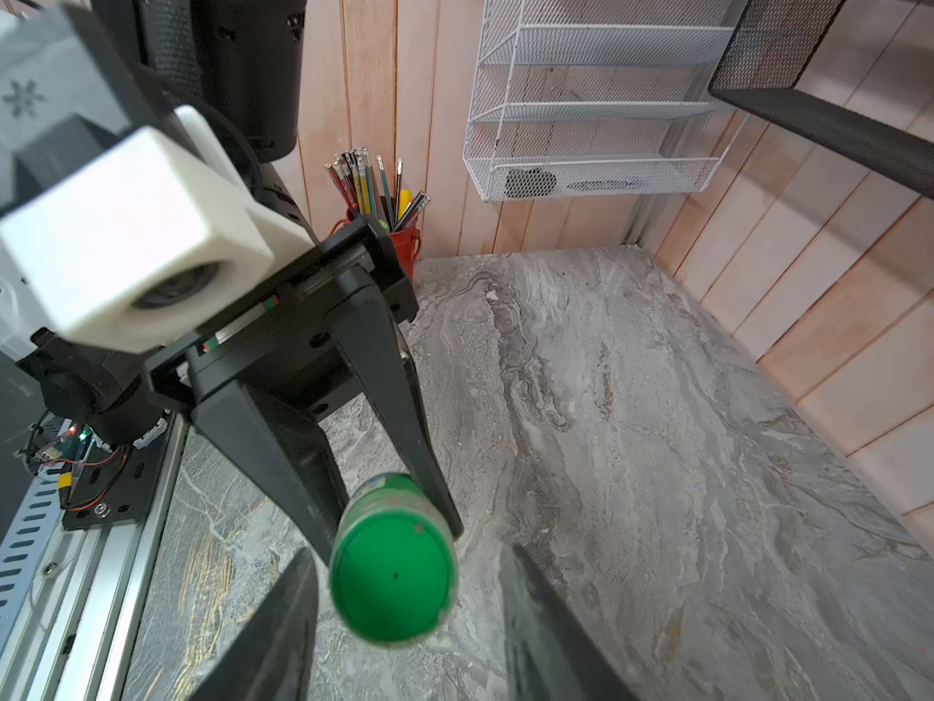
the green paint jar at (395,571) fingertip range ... 0.2 in
